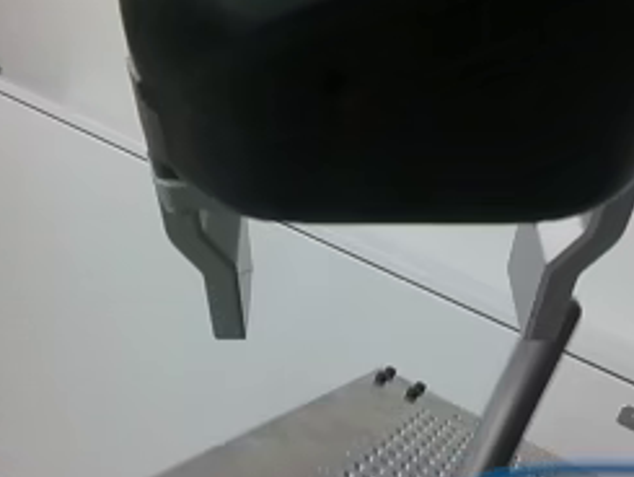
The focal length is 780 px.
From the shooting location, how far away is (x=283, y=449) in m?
0.44

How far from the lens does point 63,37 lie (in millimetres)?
1680

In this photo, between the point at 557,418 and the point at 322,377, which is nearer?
the point at 557,418

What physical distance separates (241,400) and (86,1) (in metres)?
0.92

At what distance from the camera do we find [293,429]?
0.48m

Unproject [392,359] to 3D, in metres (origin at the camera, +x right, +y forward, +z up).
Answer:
(0.113, 1.175, -0.182)

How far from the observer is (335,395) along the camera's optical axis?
22.51 inches

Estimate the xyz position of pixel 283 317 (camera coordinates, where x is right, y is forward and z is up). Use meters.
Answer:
(-0.053, 1.237, -0.125)

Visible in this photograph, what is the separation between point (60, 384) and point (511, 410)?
4.299ft

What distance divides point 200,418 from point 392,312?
37.8cm

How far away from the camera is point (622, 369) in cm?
107.5

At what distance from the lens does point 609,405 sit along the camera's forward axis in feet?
3.46

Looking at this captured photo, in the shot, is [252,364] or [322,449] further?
[252,364]

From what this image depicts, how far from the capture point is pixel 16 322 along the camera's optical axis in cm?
143.0

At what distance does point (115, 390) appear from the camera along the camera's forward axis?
1.35 m

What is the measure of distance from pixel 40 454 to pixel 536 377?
54.17 inches

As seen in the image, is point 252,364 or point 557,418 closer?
point 557,418

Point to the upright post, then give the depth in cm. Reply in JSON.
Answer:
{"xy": [503, 426], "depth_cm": 20.5}
